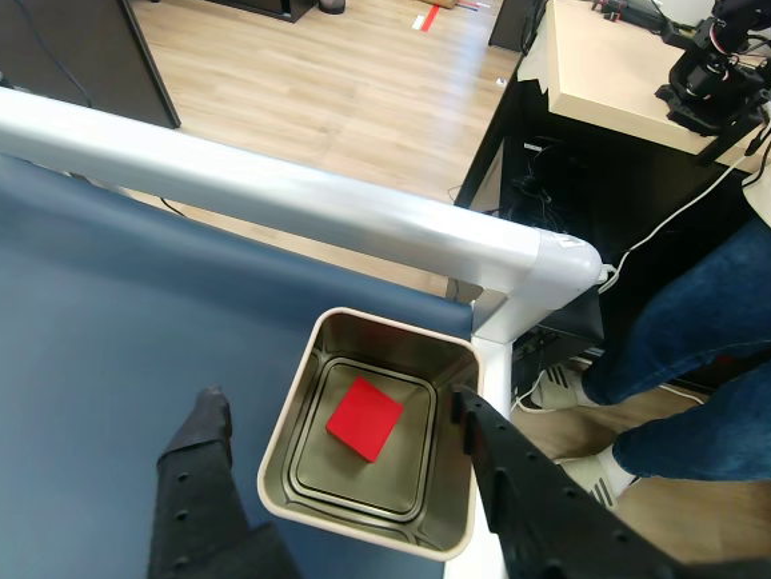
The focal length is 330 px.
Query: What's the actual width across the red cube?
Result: 3.2 centimeters
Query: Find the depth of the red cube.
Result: 18.6 centimeters
